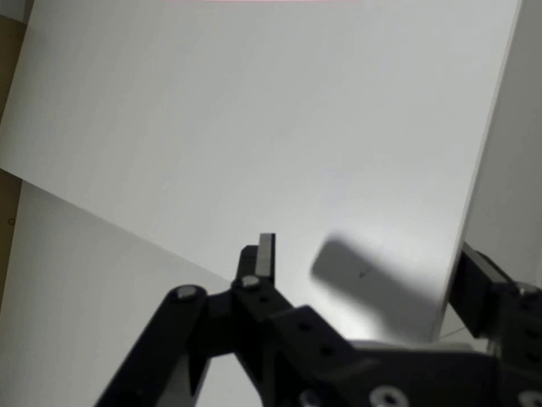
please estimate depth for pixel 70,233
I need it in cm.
55.2 cm
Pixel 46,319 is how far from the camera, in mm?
570 mm
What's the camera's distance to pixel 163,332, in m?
0.101 m
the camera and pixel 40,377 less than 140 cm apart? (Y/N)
Y
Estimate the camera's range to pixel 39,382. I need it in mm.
561 mm
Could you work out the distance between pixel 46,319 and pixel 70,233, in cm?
13.8 cm
